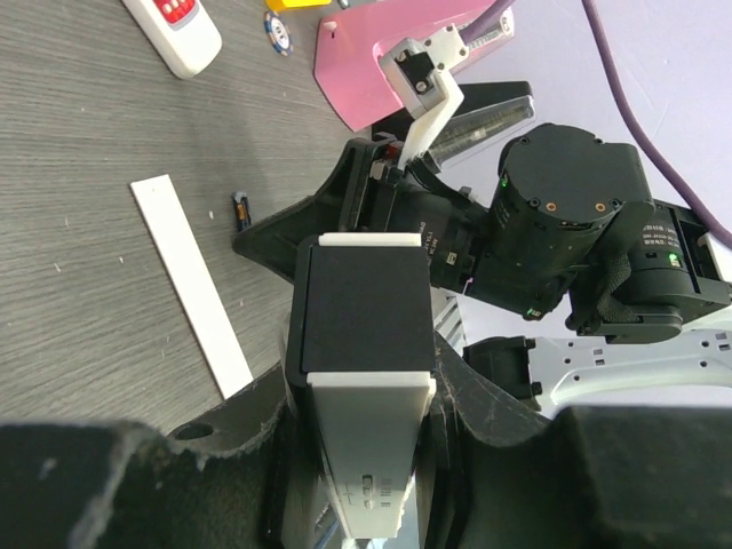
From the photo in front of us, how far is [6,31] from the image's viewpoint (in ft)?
0.745

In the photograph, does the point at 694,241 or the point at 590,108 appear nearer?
the point at 694,241

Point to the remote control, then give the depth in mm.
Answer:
[181, 34], 310 mm

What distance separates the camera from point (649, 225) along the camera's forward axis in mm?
283

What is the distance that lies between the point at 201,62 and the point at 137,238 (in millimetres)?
133

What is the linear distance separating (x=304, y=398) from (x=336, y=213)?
0.233 metres

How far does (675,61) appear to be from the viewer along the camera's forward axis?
67.2cm

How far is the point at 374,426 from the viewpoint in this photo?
0.086 m

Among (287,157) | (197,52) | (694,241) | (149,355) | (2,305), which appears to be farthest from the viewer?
(287,157)

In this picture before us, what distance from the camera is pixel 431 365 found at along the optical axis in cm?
7.6

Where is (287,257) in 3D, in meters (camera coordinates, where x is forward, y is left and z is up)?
(0.331, 0.052, 0.011)

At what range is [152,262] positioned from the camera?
0.914 ft

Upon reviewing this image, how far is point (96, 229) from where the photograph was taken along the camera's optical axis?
0.250 meters

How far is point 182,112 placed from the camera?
0.321 m

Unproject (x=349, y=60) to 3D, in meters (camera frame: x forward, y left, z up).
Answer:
(0.503, 0.016, 0.218)

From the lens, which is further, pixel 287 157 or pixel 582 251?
pixel 287 157

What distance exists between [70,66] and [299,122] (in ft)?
0.760

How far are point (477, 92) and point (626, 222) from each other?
422mm
